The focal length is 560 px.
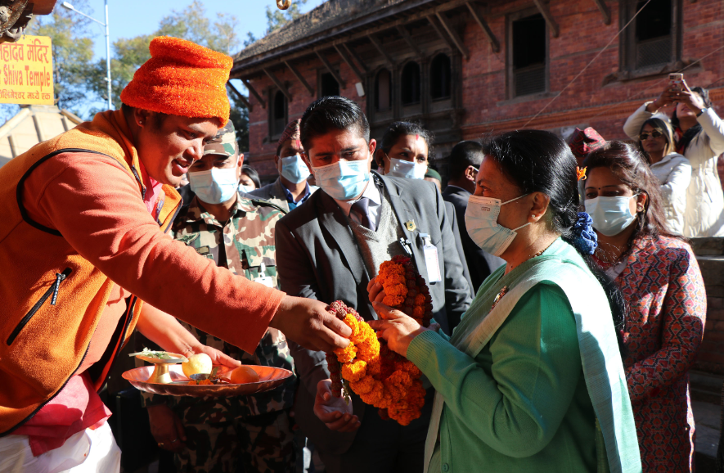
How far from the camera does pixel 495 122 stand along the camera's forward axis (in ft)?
49.4

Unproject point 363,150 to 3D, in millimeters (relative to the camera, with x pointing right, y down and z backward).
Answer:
(8, -451, -2962)

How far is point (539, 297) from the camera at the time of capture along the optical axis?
5.68 feet

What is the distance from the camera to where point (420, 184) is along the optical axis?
2989 mm

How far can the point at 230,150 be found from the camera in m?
3.54

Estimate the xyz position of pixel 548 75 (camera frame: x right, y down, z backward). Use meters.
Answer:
(4.64, -4.00, -14.05)

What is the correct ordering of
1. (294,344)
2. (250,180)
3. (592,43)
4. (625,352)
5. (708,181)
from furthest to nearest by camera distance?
1. (592,43)
2. (250,180)
3. (708,181)
4. (294,344)
5. (625,352)

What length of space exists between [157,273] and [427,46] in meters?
16.5

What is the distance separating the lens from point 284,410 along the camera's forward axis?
3.20 meters

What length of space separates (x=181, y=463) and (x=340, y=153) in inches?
76.3

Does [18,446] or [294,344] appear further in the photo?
[294,344]

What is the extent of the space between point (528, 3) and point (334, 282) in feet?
45.6

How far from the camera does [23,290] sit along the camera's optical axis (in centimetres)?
168

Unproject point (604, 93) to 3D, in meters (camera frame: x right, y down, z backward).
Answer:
(5.56, -3.27, -12.95)

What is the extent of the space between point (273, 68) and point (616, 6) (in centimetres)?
1243

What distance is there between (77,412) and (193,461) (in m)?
1.37

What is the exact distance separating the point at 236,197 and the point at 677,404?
107 inches

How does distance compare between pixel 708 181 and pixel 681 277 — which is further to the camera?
pixel 708 181

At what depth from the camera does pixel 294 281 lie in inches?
104

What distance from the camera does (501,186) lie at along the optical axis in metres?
2.05

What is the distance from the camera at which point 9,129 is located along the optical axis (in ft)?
40.0

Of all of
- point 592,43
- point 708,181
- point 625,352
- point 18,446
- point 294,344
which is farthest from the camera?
point 592,43
